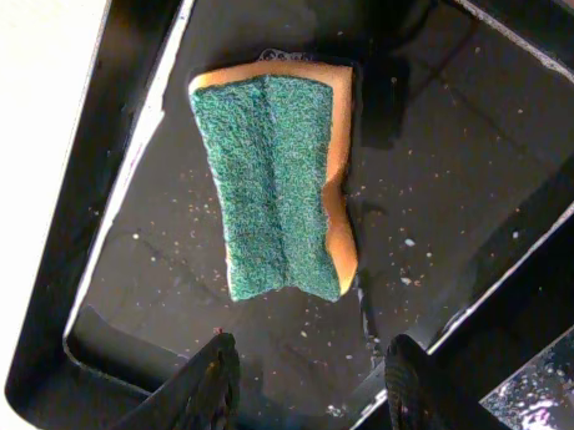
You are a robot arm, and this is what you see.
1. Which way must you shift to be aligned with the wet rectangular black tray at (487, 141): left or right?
right
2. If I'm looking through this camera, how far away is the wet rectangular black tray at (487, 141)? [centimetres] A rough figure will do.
16
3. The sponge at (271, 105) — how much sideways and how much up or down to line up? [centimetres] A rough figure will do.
1 left / 5 up
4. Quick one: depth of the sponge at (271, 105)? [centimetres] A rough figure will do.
13
